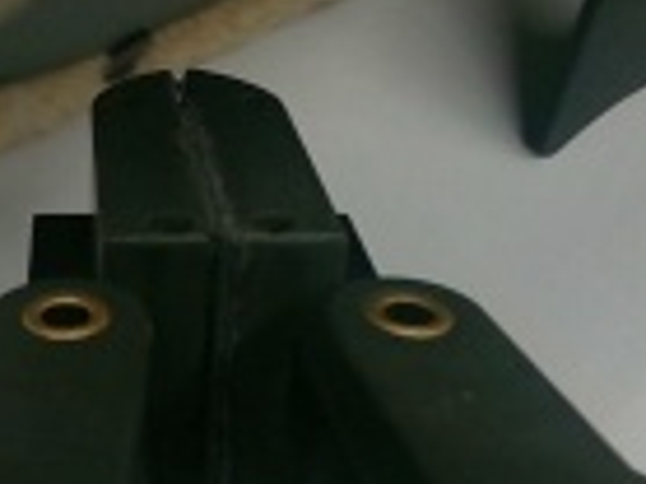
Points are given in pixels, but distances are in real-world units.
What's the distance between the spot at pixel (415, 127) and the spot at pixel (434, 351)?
It comes to 0.119 m.
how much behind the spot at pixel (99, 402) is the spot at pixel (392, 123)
0.123 m, approximately.
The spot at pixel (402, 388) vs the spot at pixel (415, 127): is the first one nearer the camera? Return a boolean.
True
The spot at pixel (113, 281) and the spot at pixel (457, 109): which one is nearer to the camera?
The nearer one is the spot at pixel (113, 281).
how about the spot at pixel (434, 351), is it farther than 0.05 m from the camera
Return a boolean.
True
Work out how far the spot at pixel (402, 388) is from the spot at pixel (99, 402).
Looks like 0.021 m.
